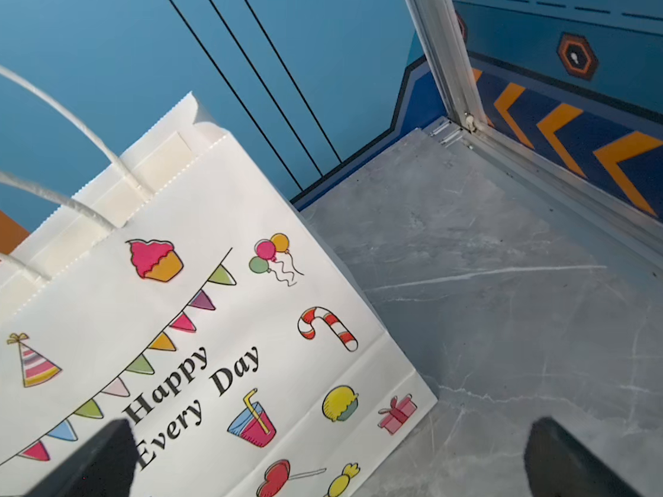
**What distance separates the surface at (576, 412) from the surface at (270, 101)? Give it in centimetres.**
45.5 cm

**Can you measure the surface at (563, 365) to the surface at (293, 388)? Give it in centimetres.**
20.7 cm

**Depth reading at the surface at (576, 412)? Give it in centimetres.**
29.1 cm

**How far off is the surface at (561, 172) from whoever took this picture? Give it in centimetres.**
47.0 cm

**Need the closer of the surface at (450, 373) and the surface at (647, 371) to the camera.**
the surface at (647, 371)

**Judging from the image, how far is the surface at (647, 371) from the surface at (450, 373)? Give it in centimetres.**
13.6 cm

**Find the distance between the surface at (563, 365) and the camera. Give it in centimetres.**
31.1 cm

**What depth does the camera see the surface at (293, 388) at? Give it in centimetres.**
25.3 cm

